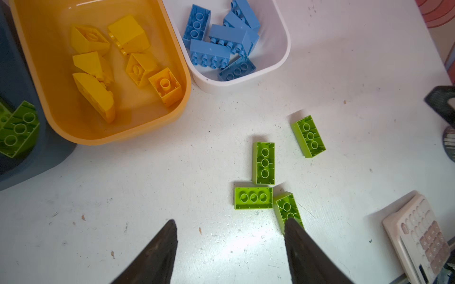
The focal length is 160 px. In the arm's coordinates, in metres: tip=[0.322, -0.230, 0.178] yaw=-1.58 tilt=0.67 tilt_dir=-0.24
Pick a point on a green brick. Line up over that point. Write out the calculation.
Green brick: pixel (305, 132)
Going straight down, the gripper lands at: (208, 193)
Error right in the picture ≈ 0.168 m
Error up in the picture ≈ 0.096 m
Picture right, in the arm's axes = (cos(yaw), sin(yaw)) = (cos(-1.58), sin(-1.58)) = (-0.009, -1.000)
Picture up, in the arm's axes = (-sin(yaw), cos(yaw)) = (1.000, -0.009)
Move = error right × picture right + error up × picture up = 0.168 × (-0.009, -1.000) + 0.096 × (1.000, -0.009) = (0.094, -0.169) m
Target = tip + move = (0.322, -0.230) + (0.094, -0.169) = (0.416, -0.399) m
Length of the move = √(0.094² + (-0.169)²) = 0.193 m
Lined up before moving (within 0.02 m)? 0.193 ≥ 0.02, so no
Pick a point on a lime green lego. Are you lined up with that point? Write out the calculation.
Lime green lego: pixel (285, 207)
Going straight down, the gripper lands at: (208, 193)
Error right in the picture ≈ 0.124 m
Error up in the picture ≈ -0.023 m
Picture right, in the arm's axes = (cos(yaw), sin(yaw)) = (cos(-1.58), sin(-1.58)) = (-0.009, -1.000)
Picture up, in the arm's axes = (-sin(yaw), cos(yaw)) = (1.000, -0.009)
Move = error right × picture right + error up × picture up = 0.124 × (-0.009, -1.000) + (-0.023) × (1.000, -0.009) = (-0.024, -0.124) m
Target = tip + move = (0.322, -0.230) + (-0.024, -0.124) = (0.298, -0.354) m
Length of the move = √((-0.024)² + (-0.124)²) = 0.126 m
Lined up (within 0.02 m)? 0.126 ≥ 0.02, so no
